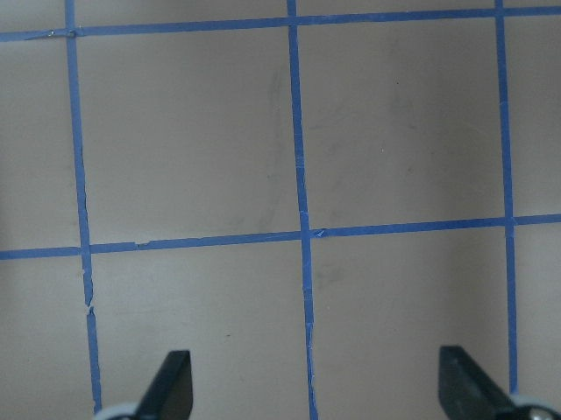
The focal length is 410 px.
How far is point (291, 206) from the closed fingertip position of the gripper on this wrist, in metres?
0.300

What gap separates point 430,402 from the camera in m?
0.469

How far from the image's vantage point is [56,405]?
450 mm

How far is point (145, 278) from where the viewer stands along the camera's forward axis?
1.477ft

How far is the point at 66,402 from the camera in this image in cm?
45.1

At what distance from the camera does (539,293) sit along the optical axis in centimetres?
46.8

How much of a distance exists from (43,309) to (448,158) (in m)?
0.479

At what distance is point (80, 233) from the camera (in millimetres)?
445

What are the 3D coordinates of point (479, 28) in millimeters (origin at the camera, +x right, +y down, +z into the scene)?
(220, -205, 452)

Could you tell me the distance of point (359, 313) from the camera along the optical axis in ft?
1.514

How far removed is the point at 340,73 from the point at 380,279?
0.772ft

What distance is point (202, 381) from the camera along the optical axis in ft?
1.501

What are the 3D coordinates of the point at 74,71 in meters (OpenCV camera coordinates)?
(-0.223, -0.152, 0.438)

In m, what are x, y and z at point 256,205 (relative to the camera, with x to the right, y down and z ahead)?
(-0.028, -0.007, 0.452)

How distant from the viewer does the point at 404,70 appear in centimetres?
45.1

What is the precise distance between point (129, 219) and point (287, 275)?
186 millimetres

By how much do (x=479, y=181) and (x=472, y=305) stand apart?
14.3cm

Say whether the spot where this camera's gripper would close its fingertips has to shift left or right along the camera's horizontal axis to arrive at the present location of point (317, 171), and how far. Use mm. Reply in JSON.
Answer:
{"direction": "right", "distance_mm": 28}

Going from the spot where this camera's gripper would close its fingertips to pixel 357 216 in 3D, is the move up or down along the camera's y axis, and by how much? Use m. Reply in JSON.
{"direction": "up", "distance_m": 0.052}

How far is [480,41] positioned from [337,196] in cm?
23.6

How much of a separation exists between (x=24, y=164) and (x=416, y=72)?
442 millimetres

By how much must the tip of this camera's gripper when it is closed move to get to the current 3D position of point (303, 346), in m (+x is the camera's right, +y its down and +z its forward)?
(0.013, 0.095, 0.300)
